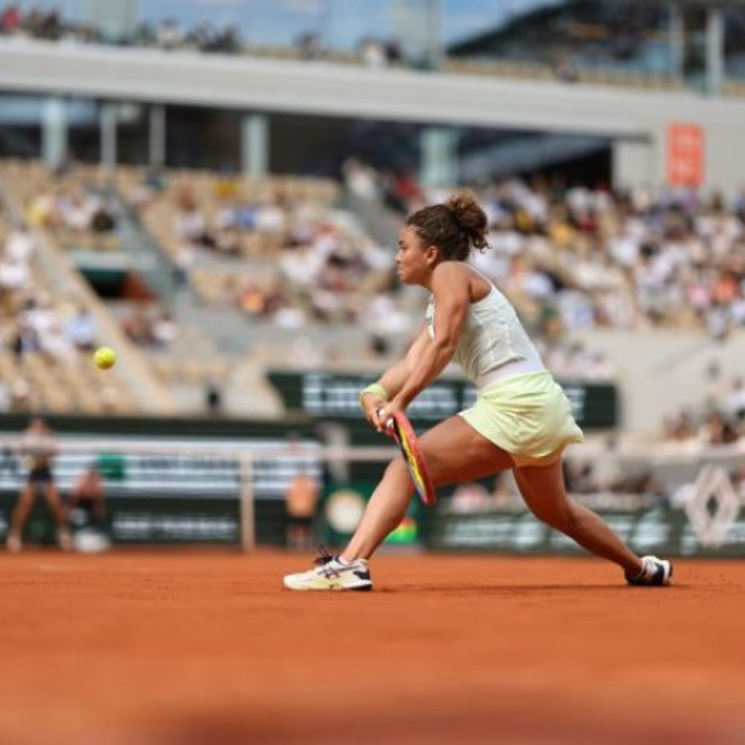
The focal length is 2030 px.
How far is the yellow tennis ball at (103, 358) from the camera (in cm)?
1570.3
